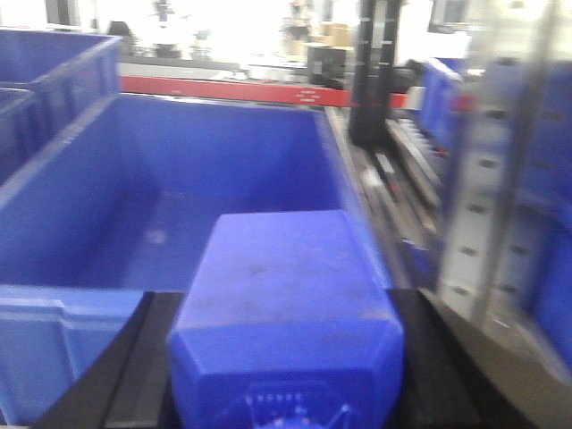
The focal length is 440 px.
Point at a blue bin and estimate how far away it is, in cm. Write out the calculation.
Position in the image: (287, 335)
Edges: (177, 319), (398, 319)
Size in pixels = 398 - 177 = 221 px
Physical size ≈ 3.7 cm
Distance from the camera = focal length · physical size / size in pixels = 440 · 3.7 / 221 = 7.4 cm
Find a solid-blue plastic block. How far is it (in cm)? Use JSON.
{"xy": [56, 330], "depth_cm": 32.9}
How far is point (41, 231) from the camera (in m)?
0.490
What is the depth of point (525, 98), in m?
0.412
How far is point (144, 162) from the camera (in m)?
0.751
